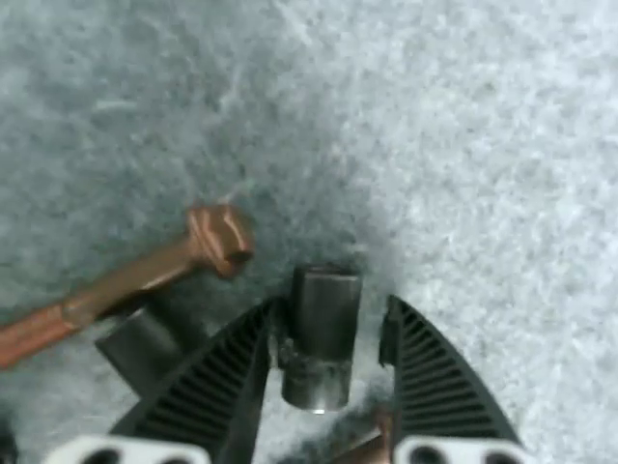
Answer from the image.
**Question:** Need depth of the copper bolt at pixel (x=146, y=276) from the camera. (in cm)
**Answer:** 10.4 cm or so.

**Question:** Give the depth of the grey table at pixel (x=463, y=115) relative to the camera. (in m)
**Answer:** About 0.118 m.

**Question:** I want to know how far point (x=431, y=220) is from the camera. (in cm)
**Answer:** 11.9 cm or so.

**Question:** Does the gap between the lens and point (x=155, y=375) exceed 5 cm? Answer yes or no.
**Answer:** Yes.

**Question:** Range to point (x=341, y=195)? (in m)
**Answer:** 0.116 m from the camera.

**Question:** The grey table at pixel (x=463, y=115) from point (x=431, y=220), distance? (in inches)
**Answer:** Around 1.2 in.

